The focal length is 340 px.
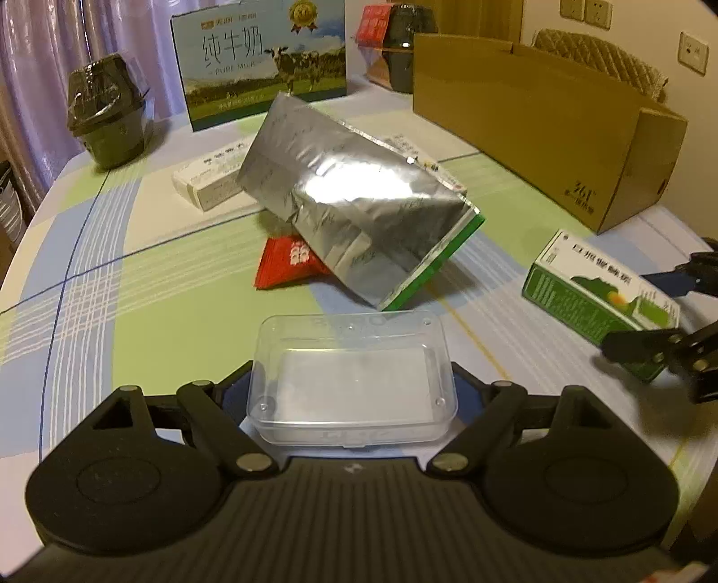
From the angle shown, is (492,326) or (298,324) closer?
(298,324)

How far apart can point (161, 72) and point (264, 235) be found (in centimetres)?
136.8

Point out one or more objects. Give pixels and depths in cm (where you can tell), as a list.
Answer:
- red packet (287, 265): 21.7 cm
- clear plastic box (355, 386)
- wrapped dark pot (108, 121): 33.1 cm
- open cardboard box (539, 121): 26.1 cm
- milk gift box (265, 58): 42.7 cm
- silver foil pouch (355, 211): 18.7 cm

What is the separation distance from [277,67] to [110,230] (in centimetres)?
35.8

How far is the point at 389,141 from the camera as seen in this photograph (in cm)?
32.6

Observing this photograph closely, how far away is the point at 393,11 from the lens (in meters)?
0.44

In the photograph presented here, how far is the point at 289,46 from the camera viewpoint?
42.8 centimetres

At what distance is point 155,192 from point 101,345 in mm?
216

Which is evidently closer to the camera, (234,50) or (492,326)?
(492,326)

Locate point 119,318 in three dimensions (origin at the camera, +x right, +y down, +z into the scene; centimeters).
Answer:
(-17.8, 2.5, 20.9)

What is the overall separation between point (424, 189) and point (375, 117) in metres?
0.33

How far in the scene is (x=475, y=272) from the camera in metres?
0.23

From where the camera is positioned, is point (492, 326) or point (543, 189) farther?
point (543, 189)

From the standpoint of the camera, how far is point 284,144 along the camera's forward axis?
0.21 meters

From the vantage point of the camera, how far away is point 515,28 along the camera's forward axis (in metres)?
0.73

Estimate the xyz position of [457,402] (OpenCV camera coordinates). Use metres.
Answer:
(0.040, 0.045, 0.121)

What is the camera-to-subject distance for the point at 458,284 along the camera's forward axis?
0.727ft

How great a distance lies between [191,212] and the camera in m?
0.30
